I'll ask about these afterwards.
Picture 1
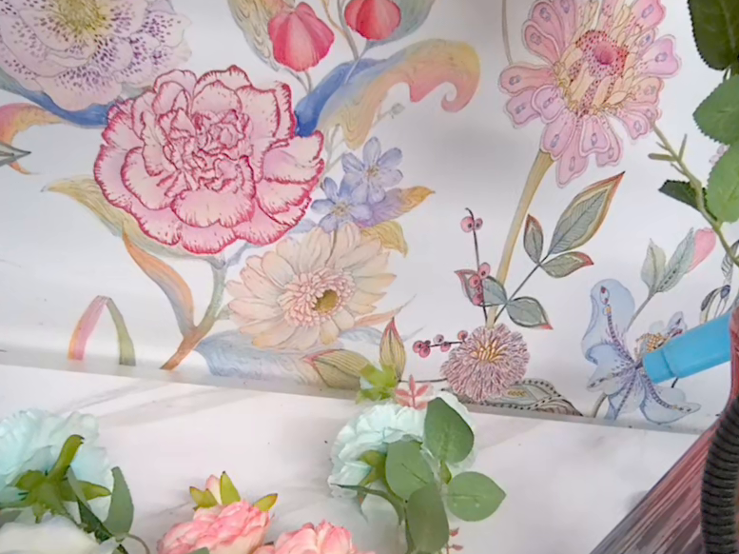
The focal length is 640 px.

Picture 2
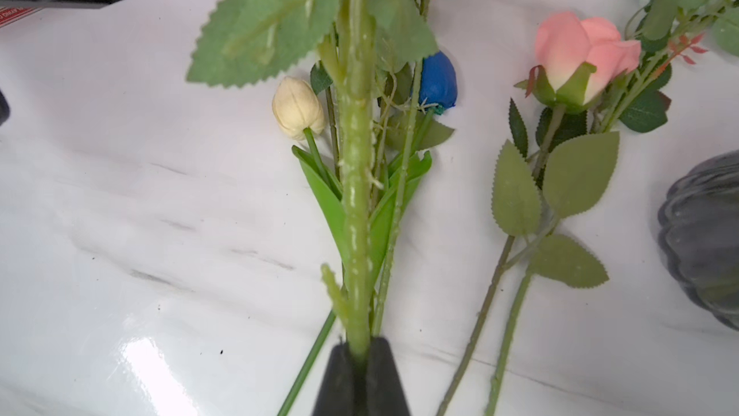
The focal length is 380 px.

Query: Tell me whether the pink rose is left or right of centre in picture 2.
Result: right
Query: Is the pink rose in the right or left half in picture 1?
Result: left
